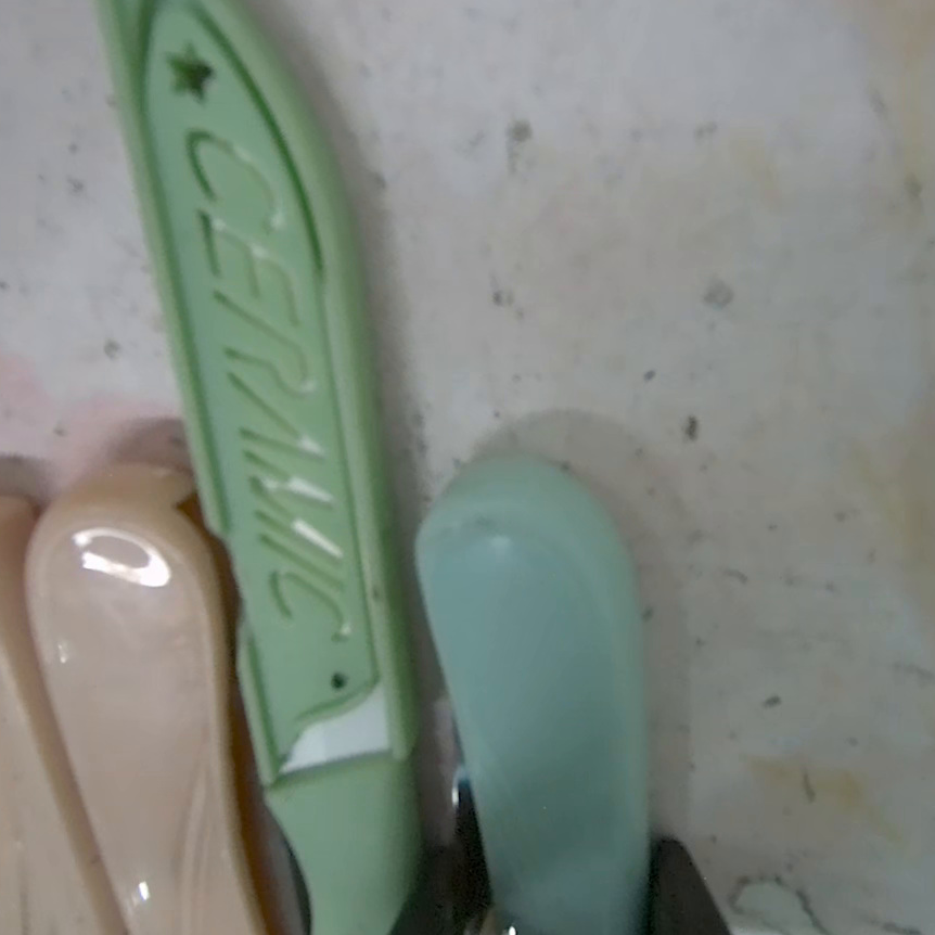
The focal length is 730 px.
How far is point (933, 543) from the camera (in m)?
0.076
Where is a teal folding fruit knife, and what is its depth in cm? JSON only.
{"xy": [537, 644], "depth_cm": 7.5}
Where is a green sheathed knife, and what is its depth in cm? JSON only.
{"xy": [260, 341], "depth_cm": 7.2}
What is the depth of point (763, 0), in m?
0.062
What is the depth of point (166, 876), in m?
0.094
